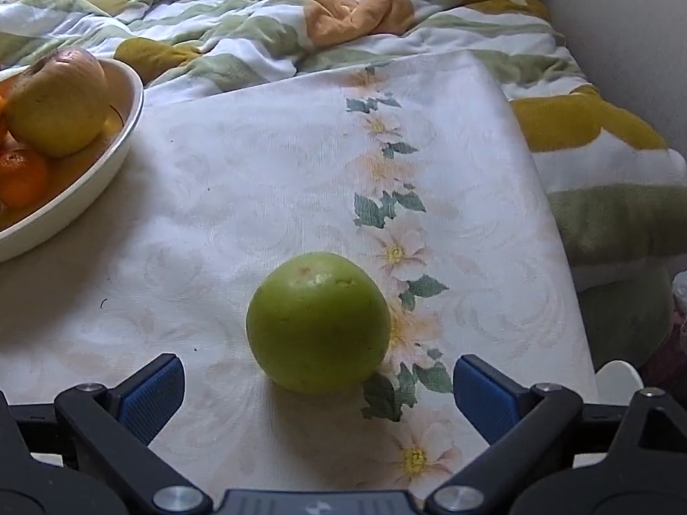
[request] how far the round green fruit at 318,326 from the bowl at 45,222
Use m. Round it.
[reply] 0.15 metres
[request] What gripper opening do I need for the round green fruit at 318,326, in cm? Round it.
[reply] 5 centimetres
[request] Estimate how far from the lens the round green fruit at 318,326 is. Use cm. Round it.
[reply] 15 centimetres
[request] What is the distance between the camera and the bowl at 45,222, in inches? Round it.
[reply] 8 inches
